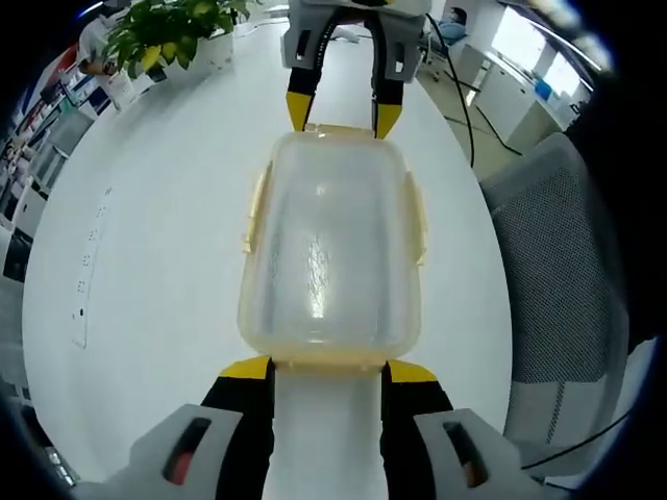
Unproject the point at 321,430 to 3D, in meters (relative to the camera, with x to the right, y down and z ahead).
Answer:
(-0.008, 0.153, 0.153)

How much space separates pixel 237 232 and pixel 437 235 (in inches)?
8.41

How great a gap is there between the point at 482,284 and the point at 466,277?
0.083 ft

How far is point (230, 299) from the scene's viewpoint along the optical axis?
0.615 feet

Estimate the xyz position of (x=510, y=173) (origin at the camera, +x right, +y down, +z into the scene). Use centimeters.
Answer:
(25.5, -12.1, 21.8)

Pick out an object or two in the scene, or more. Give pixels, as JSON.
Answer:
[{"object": "lidded clear container", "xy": [331, 250]}]

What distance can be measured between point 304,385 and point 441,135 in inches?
15.56

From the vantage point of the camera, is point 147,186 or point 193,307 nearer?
point 193,307

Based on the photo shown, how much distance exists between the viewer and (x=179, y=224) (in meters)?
0.209

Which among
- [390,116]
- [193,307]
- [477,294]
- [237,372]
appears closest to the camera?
[237,372]

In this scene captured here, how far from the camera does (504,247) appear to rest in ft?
0.819

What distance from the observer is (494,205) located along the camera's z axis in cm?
25.8

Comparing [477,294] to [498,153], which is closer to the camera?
[477,294]

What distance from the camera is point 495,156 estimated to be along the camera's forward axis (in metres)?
1.619

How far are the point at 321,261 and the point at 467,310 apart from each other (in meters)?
0.164

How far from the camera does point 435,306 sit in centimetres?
19.8

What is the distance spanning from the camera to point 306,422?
0.508 ft

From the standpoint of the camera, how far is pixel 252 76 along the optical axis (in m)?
0.334
